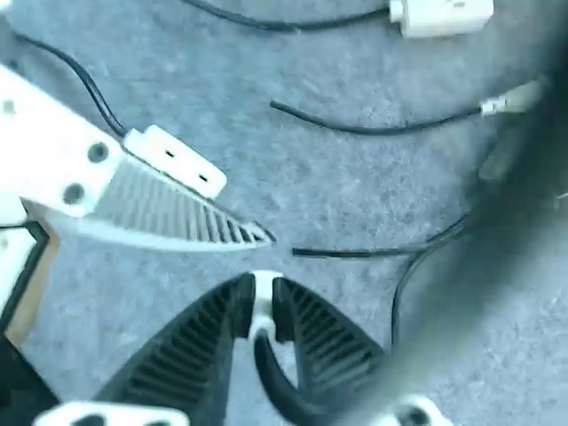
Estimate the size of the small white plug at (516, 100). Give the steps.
Actual span ≈ 4.5 cm
Endpoints: (482, 115), (547, 88)
Span in the image = √((547 - 482)² + (115 - 88)²) = 70 px
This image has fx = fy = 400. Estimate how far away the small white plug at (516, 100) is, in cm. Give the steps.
Depth = focal length · actual span / span in the image = 400 · 4.5 / 70 = 25.7 cm
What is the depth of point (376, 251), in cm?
23.9
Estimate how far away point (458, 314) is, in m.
0.244
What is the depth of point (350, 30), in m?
0.239
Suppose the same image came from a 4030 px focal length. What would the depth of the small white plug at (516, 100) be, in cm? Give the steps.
Depth = focal length · actual span / span in the image = 4030 · 4.5 / 70 = 259.1 cm
